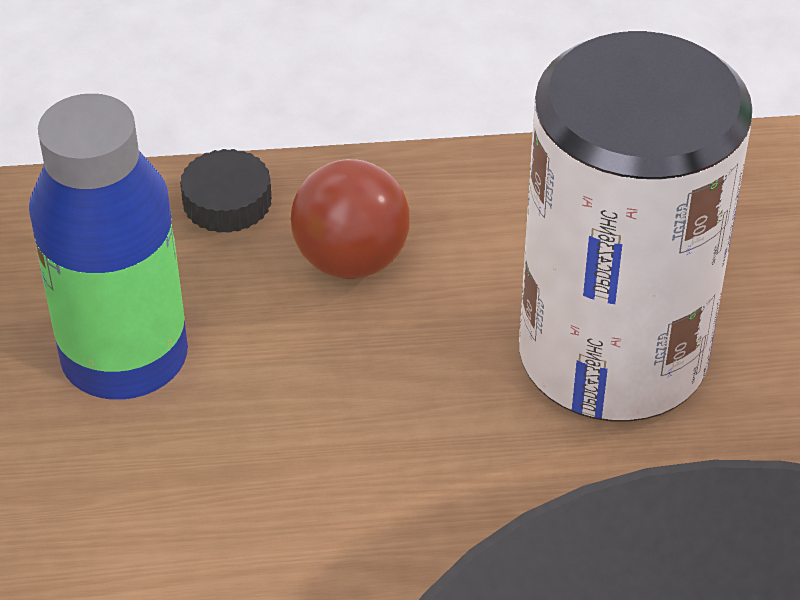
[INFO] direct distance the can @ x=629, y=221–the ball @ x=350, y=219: 0.124 metres
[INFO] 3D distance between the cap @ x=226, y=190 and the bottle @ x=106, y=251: 0.113 metres
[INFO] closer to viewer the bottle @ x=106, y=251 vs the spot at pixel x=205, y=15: the bottle @ x=106, y=251
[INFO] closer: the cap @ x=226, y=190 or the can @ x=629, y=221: the can
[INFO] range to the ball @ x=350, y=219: 0.663 metres
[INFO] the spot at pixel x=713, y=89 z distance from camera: 0.580 metres
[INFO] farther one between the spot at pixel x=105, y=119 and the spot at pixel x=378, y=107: the spot at pixel x=378, y=107
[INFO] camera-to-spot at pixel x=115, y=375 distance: 0.646 metres
